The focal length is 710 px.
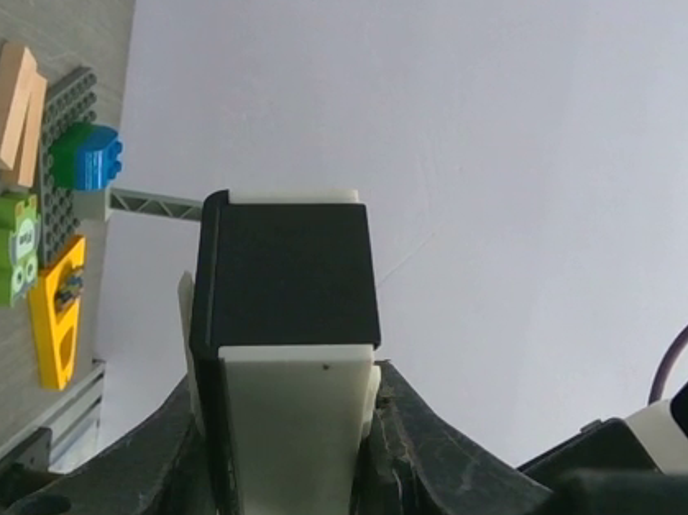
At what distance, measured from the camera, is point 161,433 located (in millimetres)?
95

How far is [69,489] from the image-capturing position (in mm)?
75

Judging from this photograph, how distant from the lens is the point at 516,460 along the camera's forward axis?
0.86 metres

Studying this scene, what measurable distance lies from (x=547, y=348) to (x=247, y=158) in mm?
419

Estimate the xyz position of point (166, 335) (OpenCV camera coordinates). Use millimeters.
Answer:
(-209, 92, 821)

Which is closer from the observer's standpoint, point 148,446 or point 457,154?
point 148,446

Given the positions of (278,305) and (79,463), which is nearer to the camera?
(278,305)

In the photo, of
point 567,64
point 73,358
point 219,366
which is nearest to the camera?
point 219,366

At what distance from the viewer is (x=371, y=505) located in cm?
9.6

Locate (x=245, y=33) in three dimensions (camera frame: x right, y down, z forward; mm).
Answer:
(-111, -249, 792)

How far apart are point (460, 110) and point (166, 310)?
410mm

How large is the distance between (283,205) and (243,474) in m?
0.04

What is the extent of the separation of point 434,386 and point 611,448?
596 millimetres

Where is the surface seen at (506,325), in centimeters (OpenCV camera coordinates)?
(19.2, 8.2, 84.7)

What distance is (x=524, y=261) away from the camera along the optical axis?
33.21 inches

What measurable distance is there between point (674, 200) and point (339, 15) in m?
0.45

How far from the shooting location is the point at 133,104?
30.81 inches

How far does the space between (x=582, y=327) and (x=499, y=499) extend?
831 mm

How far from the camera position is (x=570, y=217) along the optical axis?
846 mm

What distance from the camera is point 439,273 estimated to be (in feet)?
2.73

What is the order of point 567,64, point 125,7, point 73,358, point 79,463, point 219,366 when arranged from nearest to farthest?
point 219,366 → point 73,358 → point 125,7 → point 79,463 → point 567,64

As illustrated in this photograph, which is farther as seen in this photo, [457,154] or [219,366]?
[457,154]

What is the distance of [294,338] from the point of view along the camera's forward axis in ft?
0.28
